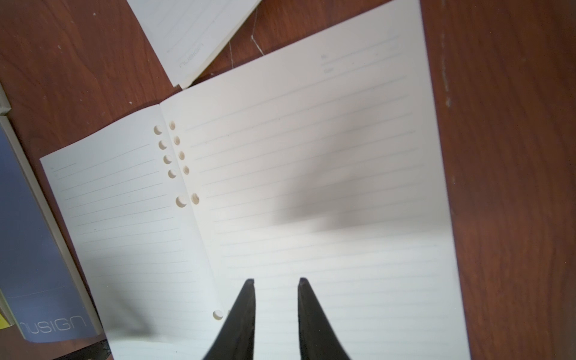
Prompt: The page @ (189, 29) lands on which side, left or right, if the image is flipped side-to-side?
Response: right

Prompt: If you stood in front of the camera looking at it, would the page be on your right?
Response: yes

